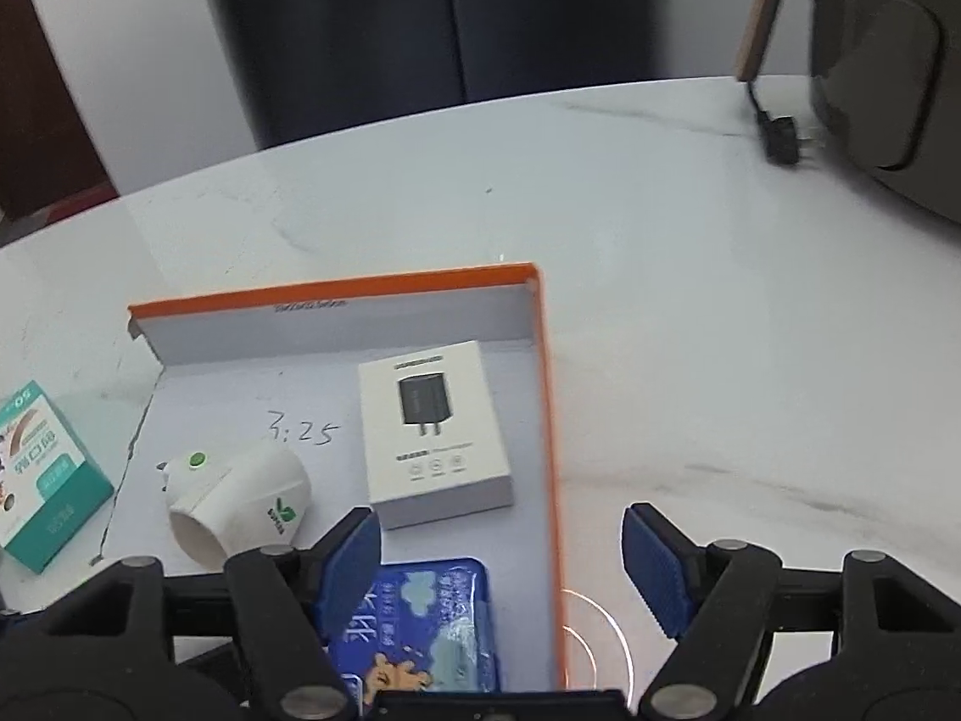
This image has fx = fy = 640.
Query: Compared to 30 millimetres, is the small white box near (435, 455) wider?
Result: Yes
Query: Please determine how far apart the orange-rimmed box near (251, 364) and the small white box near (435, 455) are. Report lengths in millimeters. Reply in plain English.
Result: Approximately 141 millimetres.
